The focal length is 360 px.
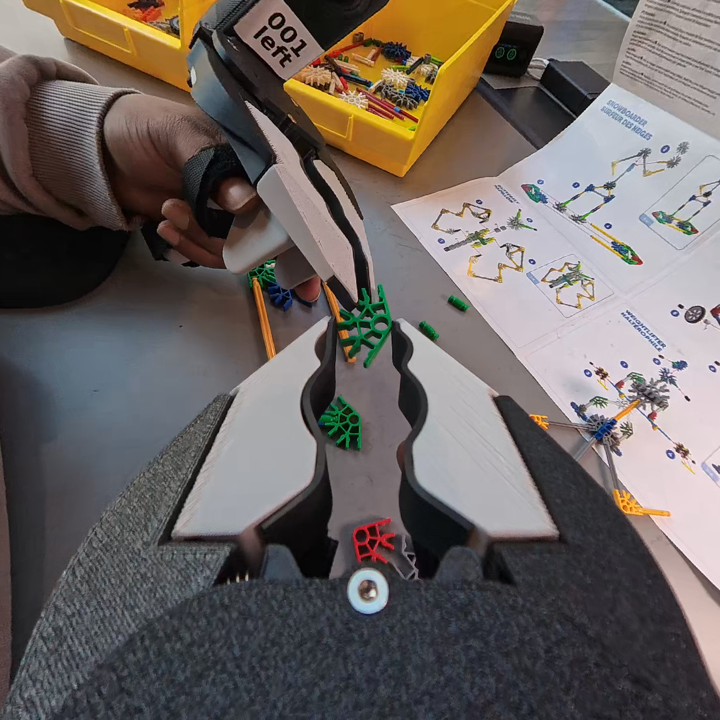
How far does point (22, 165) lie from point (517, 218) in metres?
0.38

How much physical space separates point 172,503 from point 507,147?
510mm

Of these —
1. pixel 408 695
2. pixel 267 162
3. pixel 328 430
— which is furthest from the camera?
pixel 328 430

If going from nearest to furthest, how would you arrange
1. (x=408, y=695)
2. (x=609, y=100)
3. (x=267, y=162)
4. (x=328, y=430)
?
1. (x=408, y=695)
2. (x=267, y=162)
3. (x=328, y=430)
4. (x=609, y=100)

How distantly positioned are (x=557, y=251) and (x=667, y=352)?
0.427ft

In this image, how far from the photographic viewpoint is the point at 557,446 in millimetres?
80

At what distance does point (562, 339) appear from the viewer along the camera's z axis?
296 millimetres

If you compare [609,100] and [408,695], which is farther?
[609,100]

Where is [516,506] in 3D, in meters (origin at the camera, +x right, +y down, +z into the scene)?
(0.030, 0.028, 0.067)

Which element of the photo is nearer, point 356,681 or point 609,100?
point 356,681

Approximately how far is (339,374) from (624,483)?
0.689 ft

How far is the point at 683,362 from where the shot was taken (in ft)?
0.98

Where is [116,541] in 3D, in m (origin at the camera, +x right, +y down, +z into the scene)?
(-0.042, 0.031, 0.063)

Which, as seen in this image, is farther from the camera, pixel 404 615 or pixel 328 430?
pixel 328 430

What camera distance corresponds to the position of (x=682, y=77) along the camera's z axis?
0.31 metres

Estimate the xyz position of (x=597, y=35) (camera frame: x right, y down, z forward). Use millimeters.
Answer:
(1824, -2479, 2705)

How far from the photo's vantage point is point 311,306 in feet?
0.91

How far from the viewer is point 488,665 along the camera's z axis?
44 millimetres

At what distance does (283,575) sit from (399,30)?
0.66 meters

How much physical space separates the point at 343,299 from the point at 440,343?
0.15 metres

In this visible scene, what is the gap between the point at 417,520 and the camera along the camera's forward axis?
7.3 centimetres

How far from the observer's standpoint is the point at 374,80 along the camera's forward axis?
462 mm

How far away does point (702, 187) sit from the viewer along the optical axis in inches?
12.32
